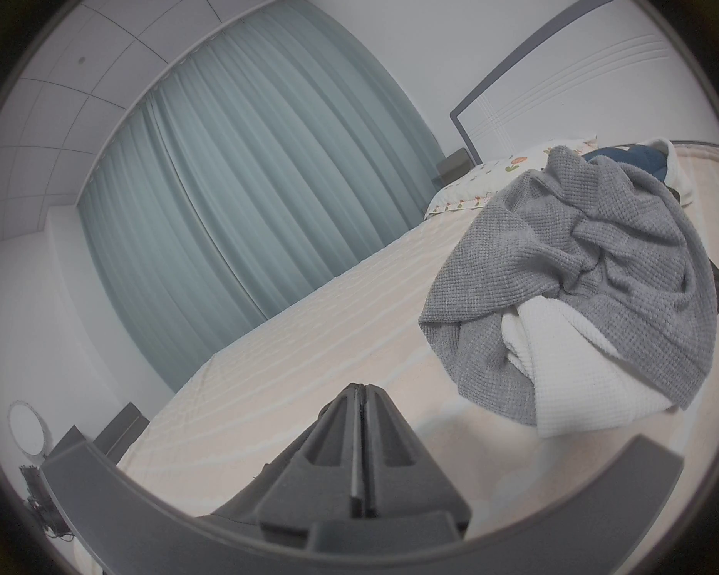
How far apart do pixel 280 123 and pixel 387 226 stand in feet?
3.360

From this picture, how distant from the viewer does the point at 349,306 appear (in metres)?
0.492

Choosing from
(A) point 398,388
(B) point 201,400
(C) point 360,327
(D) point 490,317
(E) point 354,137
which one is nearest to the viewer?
(D) point 490,317

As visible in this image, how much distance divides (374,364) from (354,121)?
1467 millimetres

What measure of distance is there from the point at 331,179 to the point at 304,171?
190 mm

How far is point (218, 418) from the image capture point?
31.1 cm

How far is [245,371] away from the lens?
1.592 feet

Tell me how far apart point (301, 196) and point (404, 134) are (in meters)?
0.834

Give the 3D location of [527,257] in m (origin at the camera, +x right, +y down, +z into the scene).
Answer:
(0.112, -0.020, 0.109)

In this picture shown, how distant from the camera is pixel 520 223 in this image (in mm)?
126

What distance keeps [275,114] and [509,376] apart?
166.8 cm

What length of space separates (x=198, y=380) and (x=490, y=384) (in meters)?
1.072

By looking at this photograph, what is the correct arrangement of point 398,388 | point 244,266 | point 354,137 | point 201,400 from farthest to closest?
1. point 244,266
2. point 354,137
3. point 201,400
4. point 398,388

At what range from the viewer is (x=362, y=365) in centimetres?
25.6

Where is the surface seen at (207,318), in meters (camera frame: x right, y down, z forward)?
(-1.219, 0.254, 1.354)

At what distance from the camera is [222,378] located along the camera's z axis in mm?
539

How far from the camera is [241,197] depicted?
1.152 m

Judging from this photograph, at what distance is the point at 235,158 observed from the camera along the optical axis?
3.527 feet

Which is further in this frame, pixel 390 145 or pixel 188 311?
pixel 188 311

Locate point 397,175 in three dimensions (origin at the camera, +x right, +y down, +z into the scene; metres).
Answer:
(0.258, -0.750, 1.224)

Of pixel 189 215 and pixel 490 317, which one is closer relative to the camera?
pixel 490 317

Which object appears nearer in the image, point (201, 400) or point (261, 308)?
point (201, 400)

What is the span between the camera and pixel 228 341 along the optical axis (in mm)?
1411
